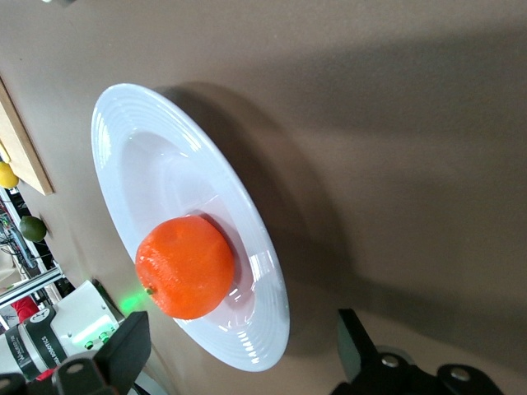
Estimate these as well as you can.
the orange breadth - 6.6 centimeters
